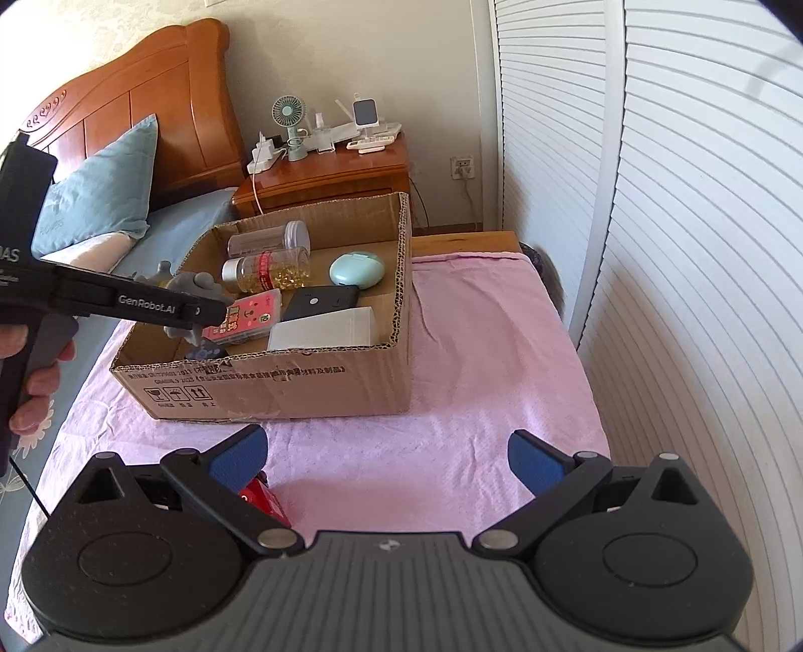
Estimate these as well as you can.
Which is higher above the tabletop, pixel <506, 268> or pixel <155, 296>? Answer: Pixel <155, 296>
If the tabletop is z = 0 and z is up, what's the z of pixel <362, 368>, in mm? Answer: 61 millimetres
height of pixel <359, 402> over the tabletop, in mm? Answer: 24 millimetres
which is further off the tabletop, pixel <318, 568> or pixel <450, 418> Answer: Pixel <318, 568>
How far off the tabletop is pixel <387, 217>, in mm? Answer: 40 millimetres
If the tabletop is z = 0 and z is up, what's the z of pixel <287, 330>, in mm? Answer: 53 millimetres
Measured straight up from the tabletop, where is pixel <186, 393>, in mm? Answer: 45 millimetres
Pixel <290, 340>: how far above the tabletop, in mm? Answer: 53 millimetres
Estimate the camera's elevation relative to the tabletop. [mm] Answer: 241 millimetres
